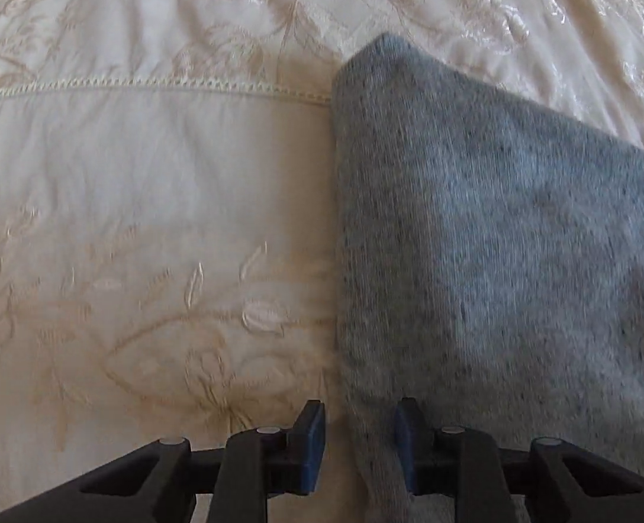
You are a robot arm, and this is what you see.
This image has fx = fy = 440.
camera-to-spot at pixel (590, 72) distance: 10 inches
camera depth of the spot at pixel (593, 506): 2 inches
far object the spot at pixel (209, 35) vs the spot at pixel (555, 167): the spot at pixel (209, 35)
measured depth of the spot at pixel (226, 51): 9 inches
camera depth of the spot at pixel (396, 176): 7 inches
